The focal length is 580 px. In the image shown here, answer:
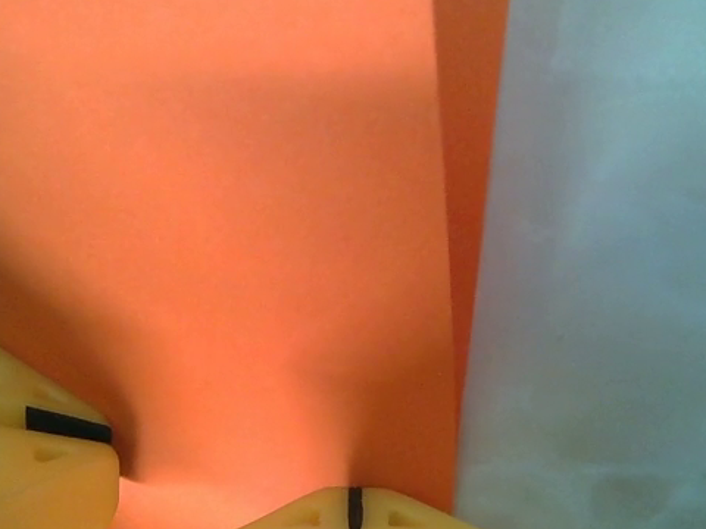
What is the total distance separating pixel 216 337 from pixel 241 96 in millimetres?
39

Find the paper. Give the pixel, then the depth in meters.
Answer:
[208,193], 0.092 meters

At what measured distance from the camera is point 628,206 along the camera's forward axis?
7.2 cm

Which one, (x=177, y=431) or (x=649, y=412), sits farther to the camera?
(x=177, y=431)

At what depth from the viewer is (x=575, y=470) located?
7.8cm

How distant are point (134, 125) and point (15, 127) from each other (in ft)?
0.08

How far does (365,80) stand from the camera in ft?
0.27

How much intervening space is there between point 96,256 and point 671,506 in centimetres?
9.7

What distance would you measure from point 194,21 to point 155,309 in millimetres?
47

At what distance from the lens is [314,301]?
8.8cm

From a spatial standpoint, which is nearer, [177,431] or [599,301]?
[599,301]

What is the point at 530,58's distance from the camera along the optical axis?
0.07 m

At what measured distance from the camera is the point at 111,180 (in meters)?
0.10

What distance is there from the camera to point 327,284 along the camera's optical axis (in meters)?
0.09

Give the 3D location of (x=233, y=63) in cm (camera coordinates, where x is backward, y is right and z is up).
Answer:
(-8.6, -1.7, 2.9)

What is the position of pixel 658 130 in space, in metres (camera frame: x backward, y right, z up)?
(-0.070, 0.036, 0.016)

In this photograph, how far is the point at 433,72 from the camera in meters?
0.08
